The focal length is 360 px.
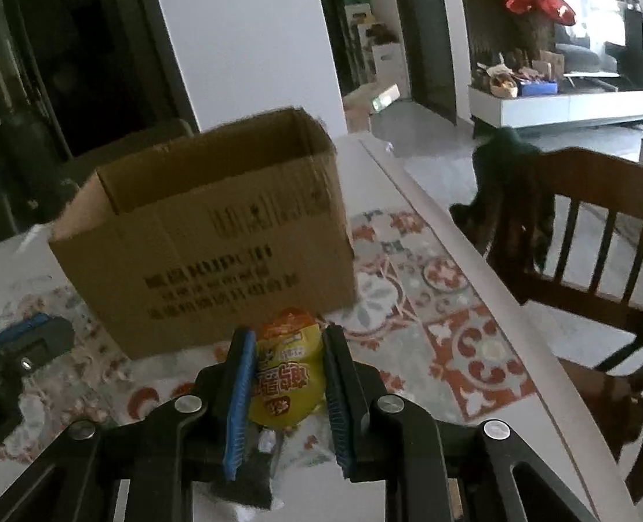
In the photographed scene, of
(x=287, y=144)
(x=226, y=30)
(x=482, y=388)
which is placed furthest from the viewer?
(x=226, y=30)

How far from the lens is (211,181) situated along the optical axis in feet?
1.19

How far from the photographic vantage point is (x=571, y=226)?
1.253 ft

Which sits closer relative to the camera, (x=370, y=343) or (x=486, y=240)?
(x=370, y=343)

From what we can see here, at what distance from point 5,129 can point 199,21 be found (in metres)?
1.17

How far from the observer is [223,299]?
0.28 metres

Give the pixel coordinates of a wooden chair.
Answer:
(613, 179)

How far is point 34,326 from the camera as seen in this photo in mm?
131

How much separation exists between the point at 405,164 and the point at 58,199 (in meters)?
2.06

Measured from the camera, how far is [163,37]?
1069 mm

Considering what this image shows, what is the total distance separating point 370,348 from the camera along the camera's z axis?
0.29m

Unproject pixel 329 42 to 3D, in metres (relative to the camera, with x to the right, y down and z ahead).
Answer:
(0.047, -0.855, 1.215)

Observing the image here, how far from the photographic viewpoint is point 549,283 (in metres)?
0.42

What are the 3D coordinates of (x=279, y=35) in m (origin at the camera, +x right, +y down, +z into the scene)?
(-0.143, -0.863, 1.166)

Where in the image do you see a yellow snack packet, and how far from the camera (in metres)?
(286, 383), 0.104 metres

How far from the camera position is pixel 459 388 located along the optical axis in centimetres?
24.2

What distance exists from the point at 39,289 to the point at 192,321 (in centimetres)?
37.3

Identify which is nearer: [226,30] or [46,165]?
[226,30]

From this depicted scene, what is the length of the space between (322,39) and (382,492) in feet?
4.70
